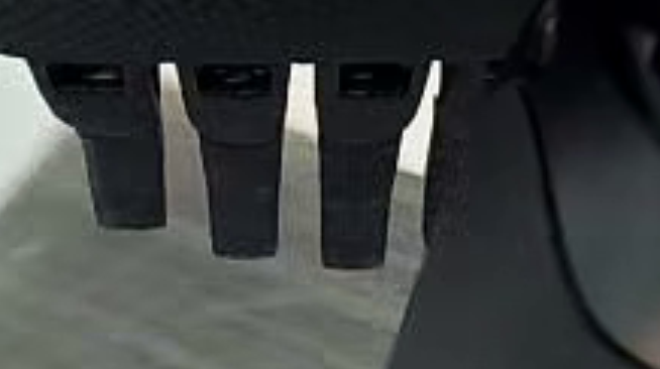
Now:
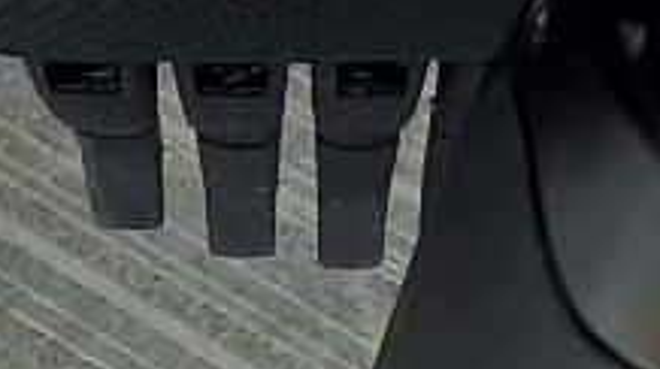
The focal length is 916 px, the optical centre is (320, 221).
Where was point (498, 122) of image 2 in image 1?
on the gripper
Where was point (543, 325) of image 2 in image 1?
on the gripper
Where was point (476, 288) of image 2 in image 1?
on the gripper
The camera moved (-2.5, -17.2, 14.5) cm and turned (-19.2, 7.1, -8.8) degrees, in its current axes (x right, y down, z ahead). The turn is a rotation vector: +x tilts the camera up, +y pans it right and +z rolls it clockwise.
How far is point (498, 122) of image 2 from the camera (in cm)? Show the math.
In image 1: it moves with the camera, so can't triangulate
Estimated depth ≈ 6.2 cm
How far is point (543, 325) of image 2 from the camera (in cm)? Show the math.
In image 1: it moves with the camera, so can't triangulate
Estimated depth ≈ 6.0 cm
